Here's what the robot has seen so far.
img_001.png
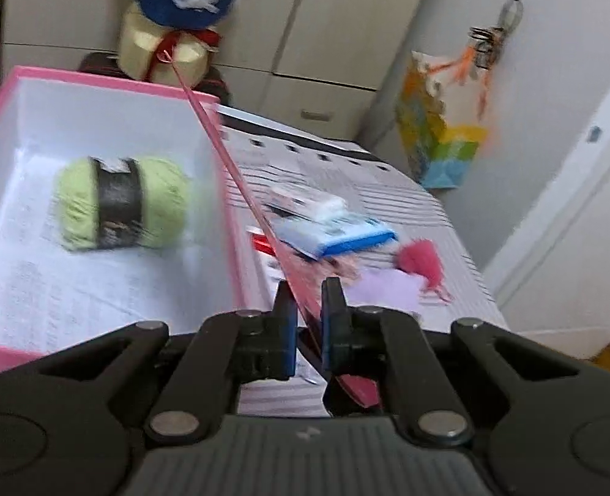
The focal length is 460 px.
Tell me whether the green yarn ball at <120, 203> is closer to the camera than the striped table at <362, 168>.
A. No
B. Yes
B
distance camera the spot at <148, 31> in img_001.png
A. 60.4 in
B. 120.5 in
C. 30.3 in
C
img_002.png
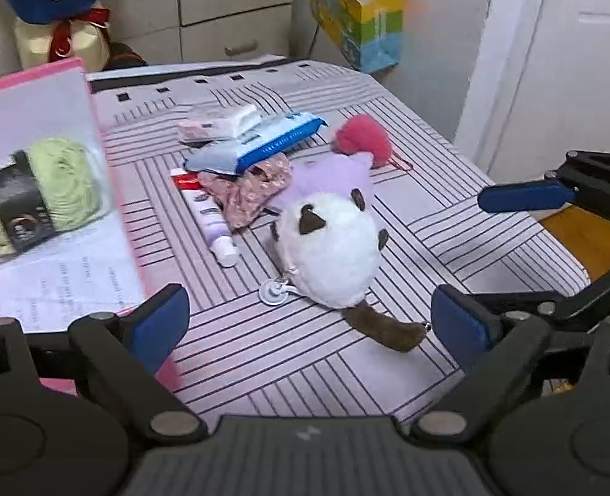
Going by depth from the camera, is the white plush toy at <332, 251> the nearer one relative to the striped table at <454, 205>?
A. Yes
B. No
A
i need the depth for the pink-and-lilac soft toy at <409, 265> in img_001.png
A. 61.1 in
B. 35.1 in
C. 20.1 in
C
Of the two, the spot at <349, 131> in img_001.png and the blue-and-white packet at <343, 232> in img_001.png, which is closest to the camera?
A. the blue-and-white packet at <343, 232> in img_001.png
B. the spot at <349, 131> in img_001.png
A
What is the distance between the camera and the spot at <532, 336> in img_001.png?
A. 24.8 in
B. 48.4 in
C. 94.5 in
B
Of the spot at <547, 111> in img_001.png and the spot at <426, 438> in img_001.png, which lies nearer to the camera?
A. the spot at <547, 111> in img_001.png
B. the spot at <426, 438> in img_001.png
B
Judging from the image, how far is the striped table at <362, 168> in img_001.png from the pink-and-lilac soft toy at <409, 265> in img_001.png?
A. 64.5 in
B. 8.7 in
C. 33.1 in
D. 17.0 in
B
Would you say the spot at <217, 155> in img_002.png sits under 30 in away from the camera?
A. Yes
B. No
A
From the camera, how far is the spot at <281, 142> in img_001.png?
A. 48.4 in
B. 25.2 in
B
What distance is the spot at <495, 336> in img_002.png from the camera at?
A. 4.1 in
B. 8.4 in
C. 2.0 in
A
